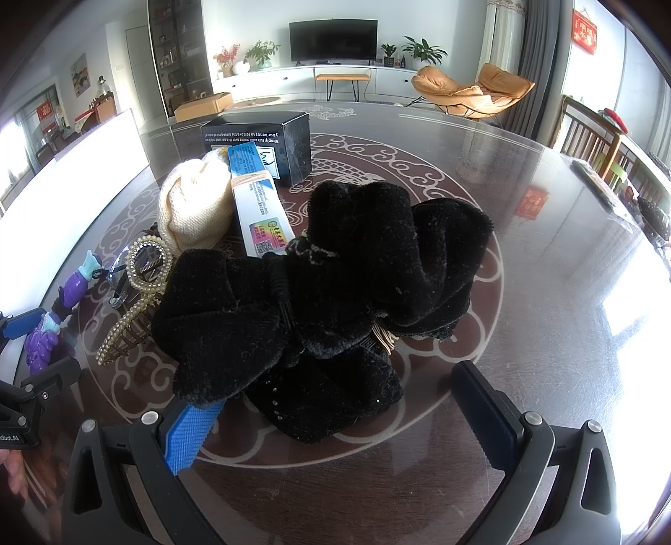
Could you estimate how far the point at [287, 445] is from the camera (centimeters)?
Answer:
The point at [287, 445] sits about 9.2 cm away.
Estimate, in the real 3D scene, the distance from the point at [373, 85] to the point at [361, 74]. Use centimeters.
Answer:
Around 18.9 cm.
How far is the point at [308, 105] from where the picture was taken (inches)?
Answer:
It's roughly 14.9 in from the lens.
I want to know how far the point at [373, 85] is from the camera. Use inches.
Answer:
Maybe 78.1 in.
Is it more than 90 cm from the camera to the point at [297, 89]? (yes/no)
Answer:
yes
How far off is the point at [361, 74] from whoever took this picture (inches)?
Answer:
About 72.8 in from the camera.
